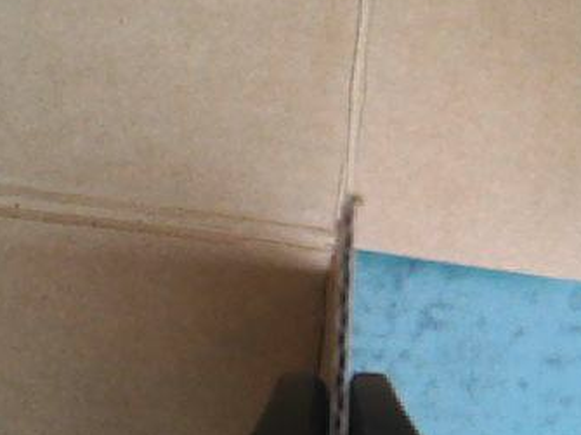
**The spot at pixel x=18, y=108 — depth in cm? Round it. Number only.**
20

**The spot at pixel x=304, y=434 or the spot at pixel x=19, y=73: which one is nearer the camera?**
spot at pixel x=304, y=434

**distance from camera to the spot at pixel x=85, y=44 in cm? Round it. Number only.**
20

